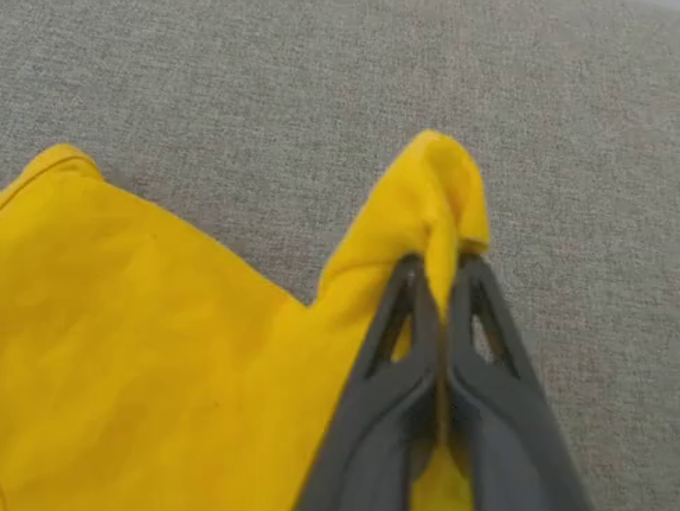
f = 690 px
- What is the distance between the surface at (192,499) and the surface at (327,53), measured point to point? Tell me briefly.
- Close to 160 millimeters.
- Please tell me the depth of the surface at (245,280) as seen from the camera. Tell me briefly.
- I'd say 188 millimeters.
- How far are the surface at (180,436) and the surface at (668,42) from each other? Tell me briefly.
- About 271 millimeters, straight-line.
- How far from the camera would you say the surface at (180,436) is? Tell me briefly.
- Roughly 173 millimeters.
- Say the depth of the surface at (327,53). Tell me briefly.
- It's 256 millimeters away.
